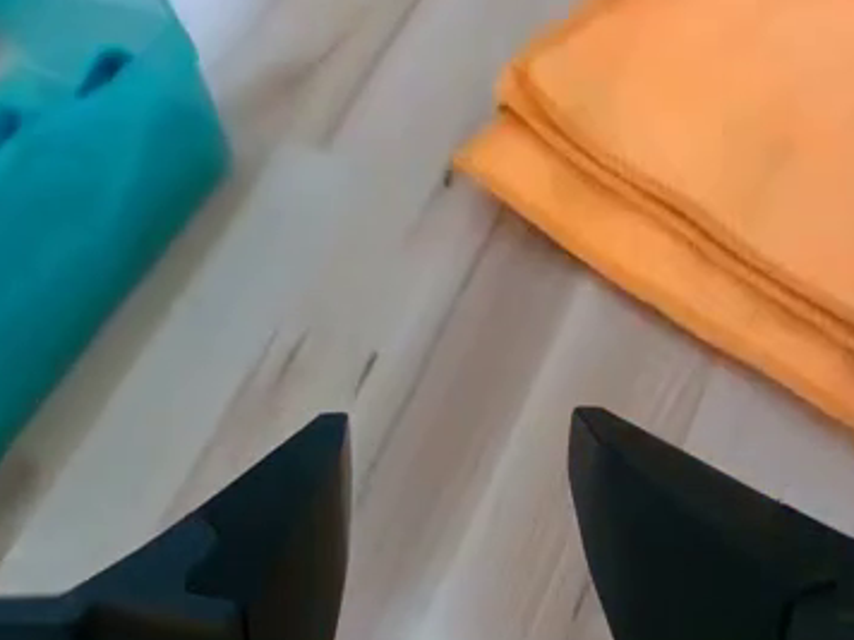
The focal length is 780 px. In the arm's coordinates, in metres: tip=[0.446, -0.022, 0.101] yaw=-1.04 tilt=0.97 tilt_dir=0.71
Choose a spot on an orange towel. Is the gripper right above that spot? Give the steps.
Orange towel: at (816, 133)
Going straight down, the gripper lands at: (530, 613)
Gap right in the image ≈ 0.098 m
Gap up in the image ≈ 0.124 m
Image right, in the arm's axes = (cos(yaw), sin(yaw)) = (cos(-1.04), sin(-1.04)) = (0.506, -0.862)
Image up, in the arm's axes = (-sin(yaw), cos(yaw)) = (0.862, 0.506)
Move = gap right × image right + gap up × image up = 0.098 × (0.506, -0.862) + 0.124 × (0.862, 0.506) = (0.156, -0.022) m
Target = tip + move = (0.446, -0.022) + (0.156, -0.022) = (0.602, -0.044) m
Distance to move = √(0.156² + (-0.022)²) = 0.158 m
Lined up (within 0.02 m)? 0.158 ≥ 0.02, so no
